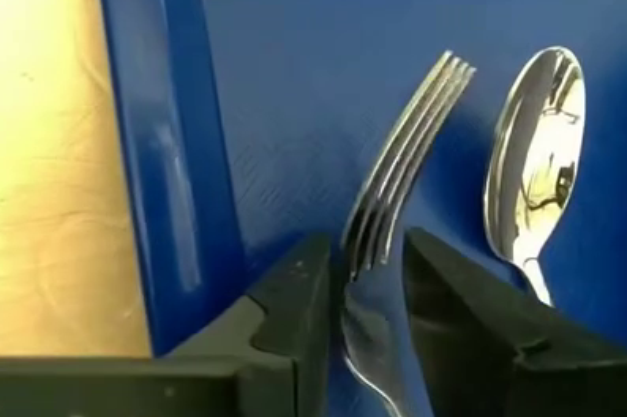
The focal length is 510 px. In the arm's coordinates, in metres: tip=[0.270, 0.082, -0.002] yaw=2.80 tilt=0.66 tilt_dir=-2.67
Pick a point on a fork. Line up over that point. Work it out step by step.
Fork: pixel (370, 353)
Where the gripper would land: (351, 255)
Error right in the picture ≈ 0.005 m
Error up in the picture ≈ -0.021 m
Picture right, in the arm's axes = (cos(yaw), sin(yaw)) = (cos(2.80), sin(2.80)) = (-0.942, 0.335)
Picture up, in the arm's axes = (-sin(yaw), cos(yaw)) = (-0.335, -0.942)
Move = error right × picture right + error up × picture up = 0.005 × (-0.942, 0.335) + (-0.021) × (-0.335, -0.942) = (0.002, 0.021) m
New position = tip + move = (0.270, 0.082) + (0.002, 0.021) = (0.272, 0.103) m
Length of the move = √(0.002² + 0.021²) = 0.021 m
Lined up before the move (within 0.02 m)? 0.021 ≥ 0.02, so no
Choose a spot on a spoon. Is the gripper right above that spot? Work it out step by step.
Spoon: pixel (539, 125)
Where the gripper would land: (351, 255)
Error right in the picture ≈ 0.042 m
Error up in the picture ≈ 0.030 m
Picture right, in the arm's axes = (cos(yaw), sin(yaw)) = (cos(2.80), sin(2.80)) = (-0.942, 0.335)
Picture up, in the arm's axes = (-sin(yaw), cos(yaw)) = (-0.335, -0.942)
Move = error right × picture right + error up × picture up = 0.042 × (-0.942, 0.335) + 0.030 × (-0.335, -0.942) = (-0.050, -0.014) m
New position = tip + move = (0.270, 0.082) + (-0.050, -0.014) = (0.220, 0.068) m
Length of the move = √((-0.050)² + (-0.014)²) = 0.052 m
Lined up (within 0.02 m)? 0.052 ≥ 0.02, so no
